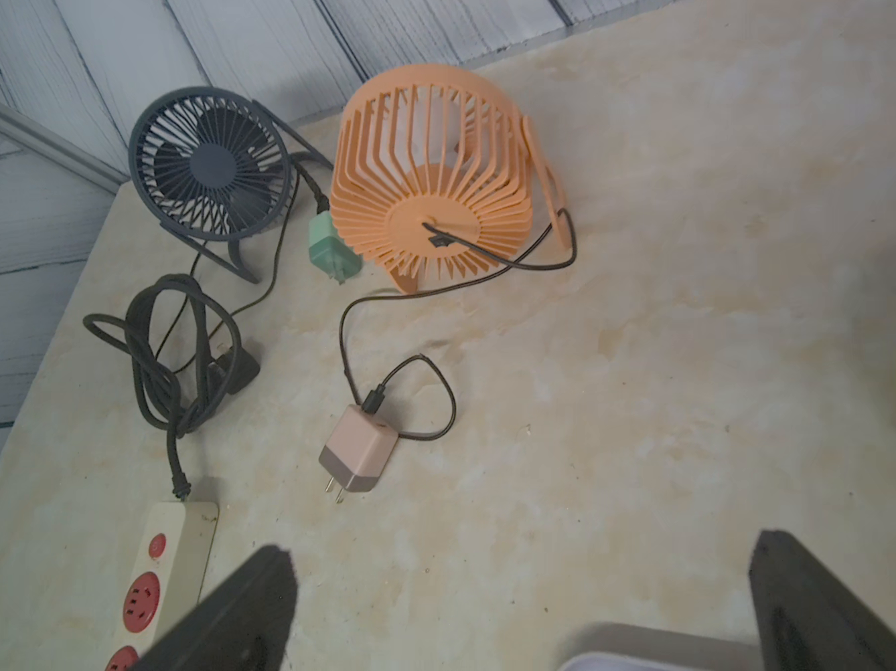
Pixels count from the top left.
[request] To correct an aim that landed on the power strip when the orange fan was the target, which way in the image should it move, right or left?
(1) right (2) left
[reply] (1) right
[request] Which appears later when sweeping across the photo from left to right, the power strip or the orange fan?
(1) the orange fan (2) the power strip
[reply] (1) the orange fan
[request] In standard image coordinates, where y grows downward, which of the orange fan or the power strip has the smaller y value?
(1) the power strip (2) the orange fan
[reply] (2) the orange fan
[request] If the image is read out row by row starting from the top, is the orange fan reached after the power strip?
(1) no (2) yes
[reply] (1) no
